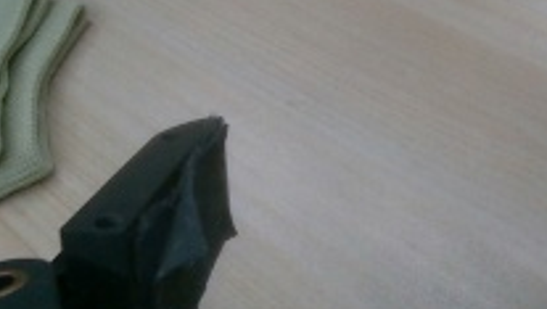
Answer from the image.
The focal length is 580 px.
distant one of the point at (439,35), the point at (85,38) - the point at (85,38)
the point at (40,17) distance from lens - 20.4 centimeters
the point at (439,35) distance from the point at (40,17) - 13.2 centimeters
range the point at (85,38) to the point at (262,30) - 6.1 centimeters
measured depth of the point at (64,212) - 16.8 centimeters
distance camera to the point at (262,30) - 18.7 centimeters
